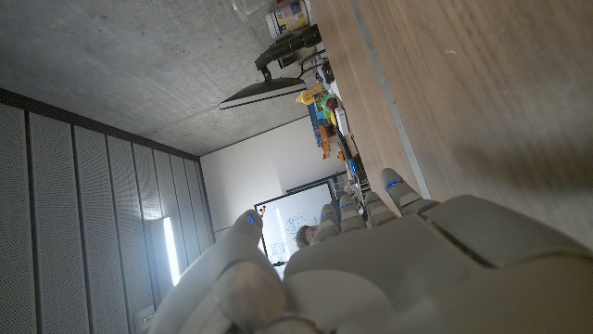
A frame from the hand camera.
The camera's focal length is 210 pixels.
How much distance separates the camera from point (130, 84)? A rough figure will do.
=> The z-distance from the camera to point (130, 84) is 127 cm.
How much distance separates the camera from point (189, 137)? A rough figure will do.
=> The z-distance from the camera to point (189, 137) is 207 cm.
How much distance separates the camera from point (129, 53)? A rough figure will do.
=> The z-distance from the camera to point (129, 53) is 108 cm.
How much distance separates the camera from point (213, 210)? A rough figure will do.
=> The z-distance from the camera to point (213, 210) is 241 cm.
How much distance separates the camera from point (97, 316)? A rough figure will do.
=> The z-distance from the camera to point (97, 316) is 116 cm.
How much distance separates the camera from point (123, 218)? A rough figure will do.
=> The z-distance from the camera to point (123, 218) is 146 cm.
